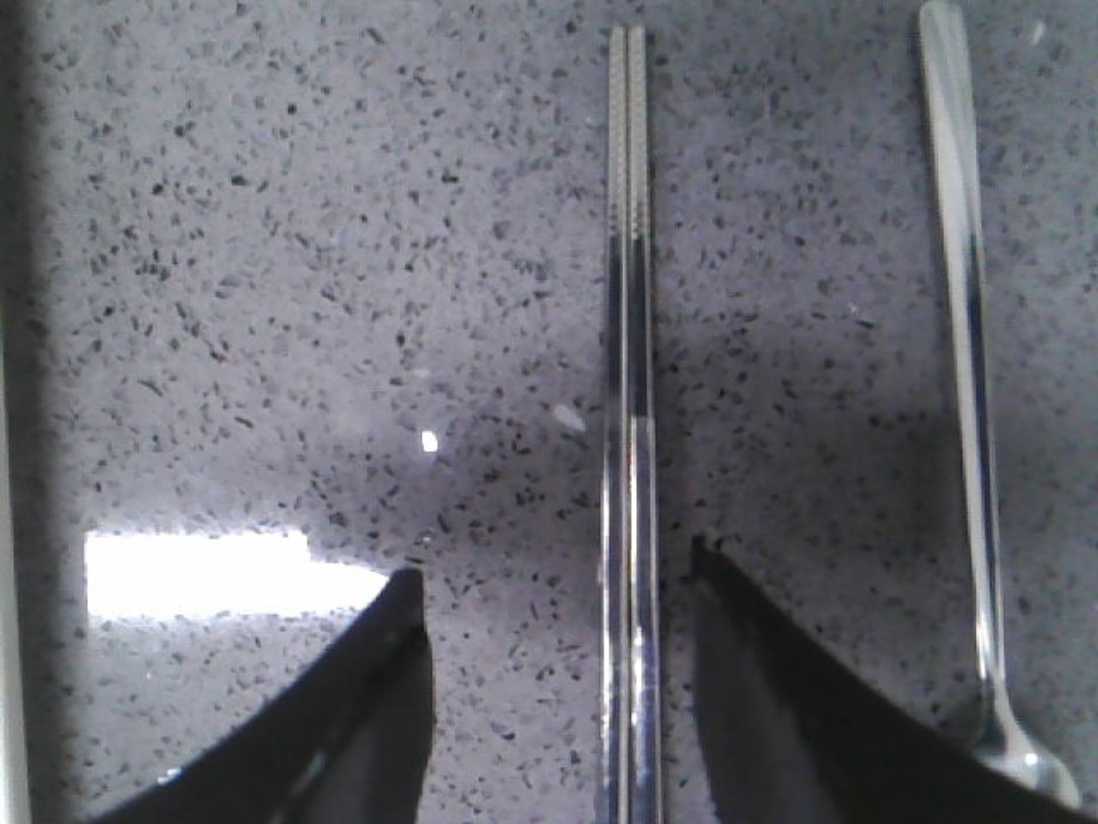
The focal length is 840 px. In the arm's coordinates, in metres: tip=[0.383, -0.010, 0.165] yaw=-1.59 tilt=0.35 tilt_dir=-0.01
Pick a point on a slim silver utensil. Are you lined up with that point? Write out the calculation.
Slim silver utensil: at (1004, 745)
Spot straight below the gripper: (563, 549)
Error right in the image ≈ 0.086 m
Error up in the image ≈ -0.040 m
Image right, in the arm's axes = (cos(yaw), sin(yaw)) = (cos(-1.59), sin(-1.59)) = (-0.019, -1.000)
Image up, in the arm's axes = (-sin(yaw), cos(yaw)) = (1.000, -0.019)
Move = error right × image right + error up × image up = 0.086 × (-0.019, -1.000) + (-0.040) × (1.000, -0.019) = (-0.042, -0.085) m
Goal = tip + move = (0.383, -0.010) + (-0.042, -0.085) = (0.341, -0.095) m
Distance to move = √((-0.042)² + (-0.085)²) = 0.095 m
Lined up (within 0.02 m)? 0.095 ≥ 0.02, so no
